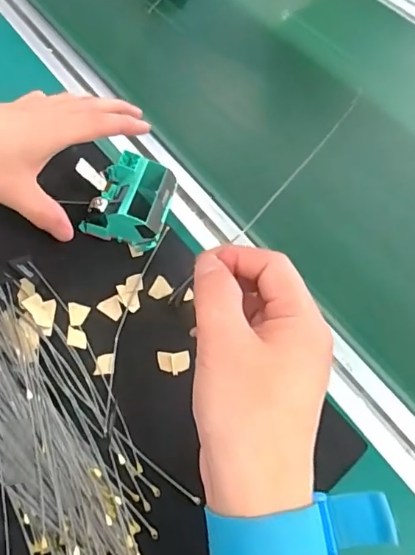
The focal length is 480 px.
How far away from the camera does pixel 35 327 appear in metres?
0.334

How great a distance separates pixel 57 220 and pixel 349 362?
24.0 cm

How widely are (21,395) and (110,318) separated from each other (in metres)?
0.082

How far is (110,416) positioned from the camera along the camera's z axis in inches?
12.55

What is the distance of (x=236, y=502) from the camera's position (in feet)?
0.728

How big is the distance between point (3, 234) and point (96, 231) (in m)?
0.077

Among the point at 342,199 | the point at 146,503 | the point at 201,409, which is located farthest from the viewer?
the point at 342,199

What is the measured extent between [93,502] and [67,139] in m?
0.229

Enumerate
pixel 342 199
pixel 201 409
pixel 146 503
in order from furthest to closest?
pixel 342 199
pixel 146 503
pixel 201 409

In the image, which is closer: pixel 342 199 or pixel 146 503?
pixel 146 503

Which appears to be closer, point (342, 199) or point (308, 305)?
point (308, 305)

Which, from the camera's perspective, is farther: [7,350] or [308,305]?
[7,350]

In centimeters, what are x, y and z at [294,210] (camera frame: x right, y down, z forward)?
(7.9, -6.8, 47.5)

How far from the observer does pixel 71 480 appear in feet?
0.968

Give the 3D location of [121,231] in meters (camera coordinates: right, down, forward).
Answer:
(-0.070, -0.039, 0.375)

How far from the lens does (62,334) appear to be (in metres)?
0.341

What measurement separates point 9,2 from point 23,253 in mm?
376

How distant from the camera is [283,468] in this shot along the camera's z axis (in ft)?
0.737

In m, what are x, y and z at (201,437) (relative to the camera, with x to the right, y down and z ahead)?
(-0.005, 0.070, 0.234)

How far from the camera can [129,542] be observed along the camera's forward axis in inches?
11.43

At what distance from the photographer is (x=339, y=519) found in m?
0.248

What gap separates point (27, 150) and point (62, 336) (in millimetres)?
133

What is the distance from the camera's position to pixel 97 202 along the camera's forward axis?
35.8cm
